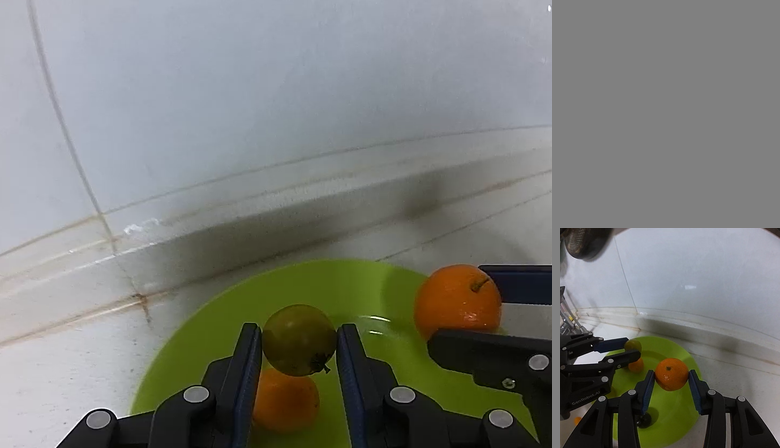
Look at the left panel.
Report the depth value at the small green-yellow fruit at pixel (297, 339). Reply in plain English. The camera sees the small green-yellow fruit at pixel (297, 339) at a depth of 108 mm.
Which sits in front relative to the camera, the lime-green plate at pixel (401, 363) or the small orange fruit at pixel (286, 400)? Reply in plain English. In the depth comparison of the lime-green plate at pixel (401, 363) and the small orange fruit at pixel (286, 400), the closer one is the small orange fruit.
How far away from the viewer does the spot at (356, 253) sit? Reply in plain English. The image puts the spot at (356, 253) at a depth of 224 mm.
How far is the spot at (344, 138) from where the picture was taken? Reply in plain English. Measured from the camera, the spot at (344, 138) is 194 mm away.
Find the depth of the spot at (487, 343). Reply in plain English. From where the picture was taken, the spot at (487, 343) is about 89 mm away.
How far away from the viewer does the spot at (338, 410) sit? Reply in plain English. From the lens, the spot at (338, 410) is about 145 mm away.
Tell me the distance from the camera to the spot at (538, 148). Reply in plain English. The spot at (538, 148) is at a depth of 268 mm.
Which is closer to the camera if you compare the spot at (221, 147) and the spot at (190, 307)? Reply in plain English. Of the spot at (221, 147) and the spot at (190, 307), the shallower in depth is the spot at (221, 147).
